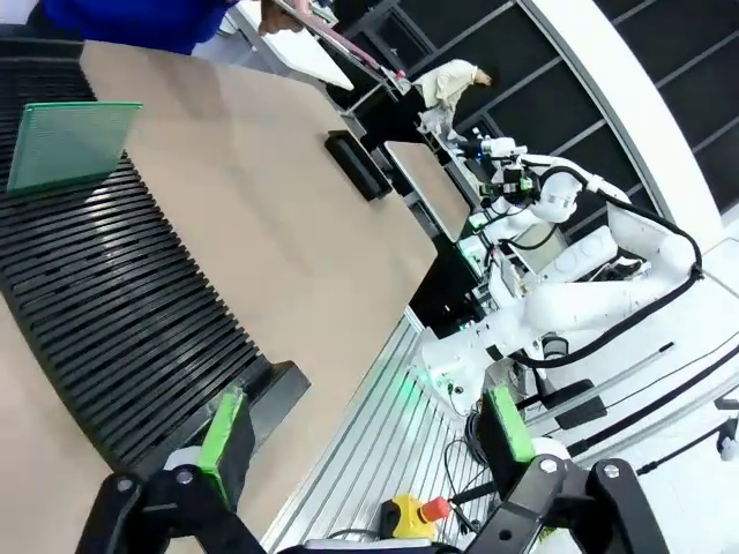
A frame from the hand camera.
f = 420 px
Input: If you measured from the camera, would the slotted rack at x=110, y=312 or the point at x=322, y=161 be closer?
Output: The slotted rack at x=110, y=312
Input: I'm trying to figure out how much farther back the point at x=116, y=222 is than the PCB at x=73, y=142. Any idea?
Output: 50 millimetres
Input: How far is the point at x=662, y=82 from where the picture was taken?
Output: 3530 millimetres
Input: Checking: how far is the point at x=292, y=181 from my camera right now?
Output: 664 millimetres
